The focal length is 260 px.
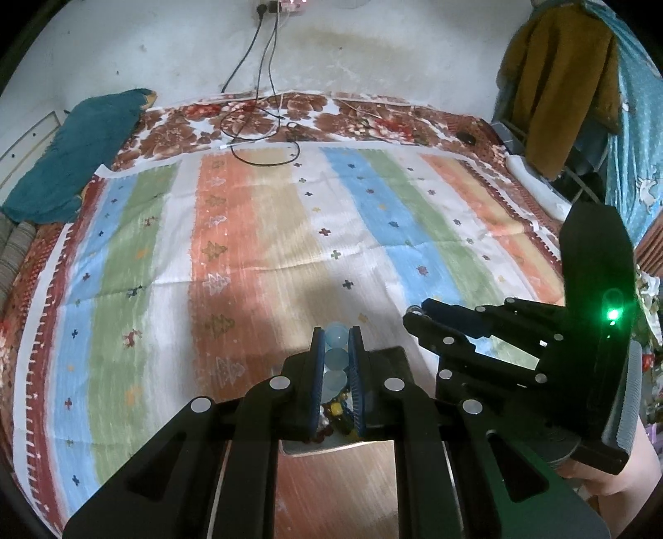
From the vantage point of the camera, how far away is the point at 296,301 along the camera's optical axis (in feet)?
1.143

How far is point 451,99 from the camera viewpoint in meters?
0.929

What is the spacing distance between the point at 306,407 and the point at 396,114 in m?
1.056

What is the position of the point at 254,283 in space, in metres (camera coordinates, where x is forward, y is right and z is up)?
(0.352, -0.116, -0.014)

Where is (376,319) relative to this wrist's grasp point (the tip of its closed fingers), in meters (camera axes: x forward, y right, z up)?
(0.219, 0.057, -0.028)

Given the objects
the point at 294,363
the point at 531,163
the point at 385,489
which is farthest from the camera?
the point at 531,163

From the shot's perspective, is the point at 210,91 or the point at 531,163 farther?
the point at 531,163

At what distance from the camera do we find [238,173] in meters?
0.510

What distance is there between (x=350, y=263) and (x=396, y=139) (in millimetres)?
625

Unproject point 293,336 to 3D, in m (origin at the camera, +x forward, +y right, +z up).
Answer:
(0.314, -0.054, -0.079)

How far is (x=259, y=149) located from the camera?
1.936ft

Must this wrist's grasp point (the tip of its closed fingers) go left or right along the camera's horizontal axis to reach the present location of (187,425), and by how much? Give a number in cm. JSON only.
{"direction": "left", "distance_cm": 4.2}

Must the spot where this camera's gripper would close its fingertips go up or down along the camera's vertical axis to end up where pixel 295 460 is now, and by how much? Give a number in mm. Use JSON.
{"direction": "down", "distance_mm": 164}

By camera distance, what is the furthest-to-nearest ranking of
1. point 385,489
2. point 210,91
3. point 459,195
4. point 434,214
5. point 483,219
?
point 210,91
point 459,195
point 483,219
point 434,214
point 385,489

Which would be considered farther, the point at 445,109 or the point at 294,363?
the point at 445,109

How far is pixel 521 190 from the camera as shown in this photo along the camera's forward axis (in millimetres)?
800

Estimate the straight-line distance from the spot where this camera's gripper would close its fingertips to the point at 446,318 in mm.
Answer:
90

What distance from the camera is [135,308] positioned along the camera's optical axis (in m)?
0.282

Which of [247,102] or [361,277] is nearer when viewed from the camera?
[361,277]

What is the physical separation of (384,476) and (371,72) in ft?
3.882

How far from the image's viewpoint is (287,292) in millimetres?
354

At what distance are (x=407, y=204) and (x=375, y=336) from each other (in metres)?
0.334

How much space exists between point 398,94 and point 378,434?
1192mm

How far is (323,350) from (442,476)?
7.0 centimetres

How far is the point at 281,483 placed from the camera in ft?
0.643

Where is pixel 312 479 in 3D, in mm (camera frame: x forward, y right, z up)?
(205, -25, -217)

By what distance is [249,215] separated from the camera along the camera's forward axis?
17.13 inches
